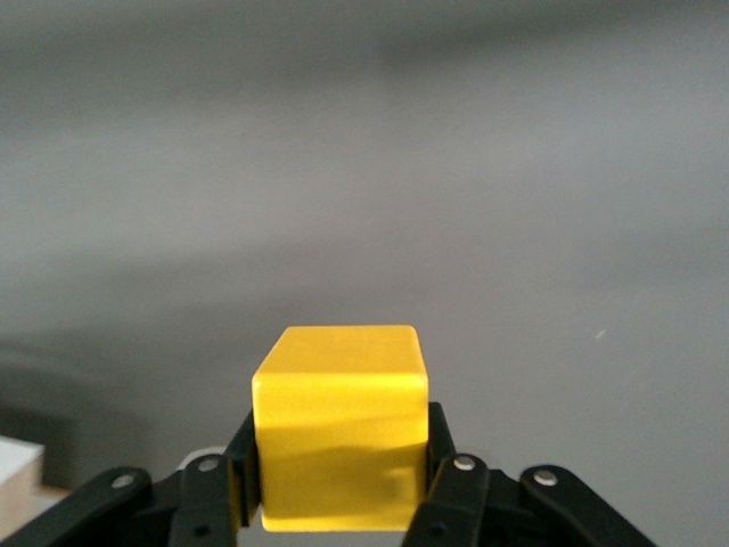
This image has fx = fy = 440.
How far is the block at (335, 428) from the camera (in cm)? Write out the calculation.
True size ≈ 4.8 cm
Opposite edges: (255, 428), (427, 428)
Apparent size = 427 − 255 = 172 px
Depth = focal length × true size / apparent size = 440 × 4.8 / 172 = 12.3 cm
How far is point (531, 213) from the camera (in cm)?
45.4
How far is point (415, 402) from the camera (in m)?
0.120
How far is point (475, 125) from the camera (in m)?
0.431
